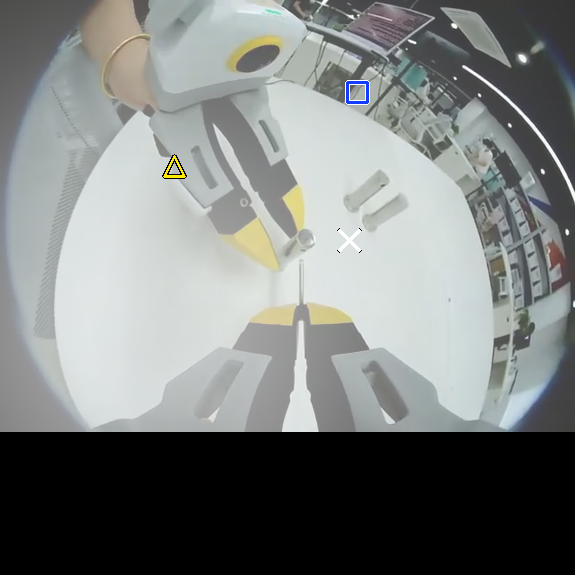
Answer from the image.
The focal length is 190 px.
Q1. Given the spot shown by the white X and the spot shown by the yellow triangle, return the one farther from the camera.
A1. The spot shown by the white X

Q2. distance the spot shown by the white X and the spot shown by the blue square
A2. Approx. 193.7 cm

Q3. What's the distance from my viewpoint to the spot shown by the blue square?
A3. Approx. 153.3 cm

